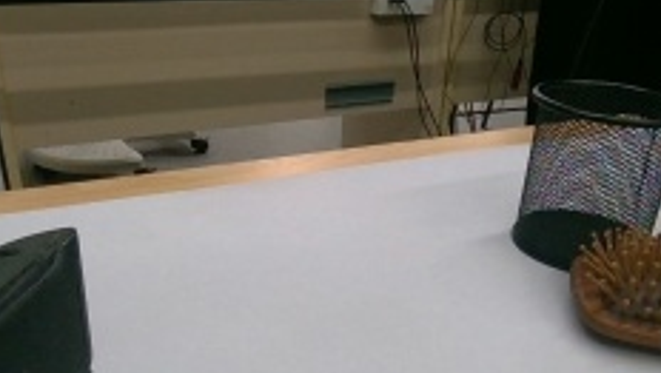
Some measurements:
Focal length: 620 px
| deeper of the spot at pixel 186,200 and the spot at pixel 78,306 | the spot at pixel 186,200 |
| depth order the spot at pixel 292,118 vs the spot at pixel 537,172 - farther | the spot at pixel 292,118 |
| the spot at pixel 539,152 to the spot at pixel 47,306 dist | 342 mm |
